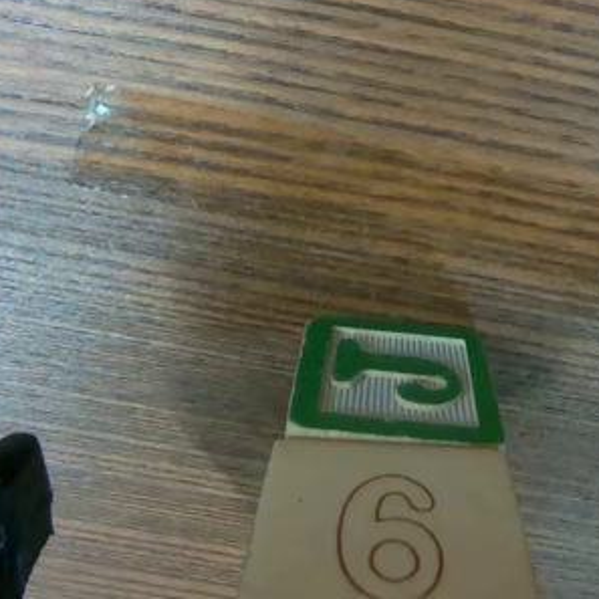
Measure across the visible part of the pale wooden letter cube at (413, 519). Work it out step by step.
Real size ~ 2.9 cm
Endpoints: (257, 519), (519, 519)
Size in the image = 519 - 257 = 262 px
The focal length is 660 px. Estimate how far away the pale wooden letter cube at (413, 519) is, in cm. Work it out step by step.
Distance = focal length * real size / size in the image = 660 * 2.9 / 262 = 7.3 cm
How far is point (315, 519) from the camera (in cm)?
7.2
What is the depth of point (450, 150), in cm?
10.2
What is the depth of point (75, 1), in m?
0.095
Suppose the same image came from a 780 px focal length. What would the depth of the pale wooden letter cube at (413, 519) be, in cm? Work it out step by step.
Distance = focal length * real size / size in the image = 780 * 2.9 / 262 = 8.6 cm
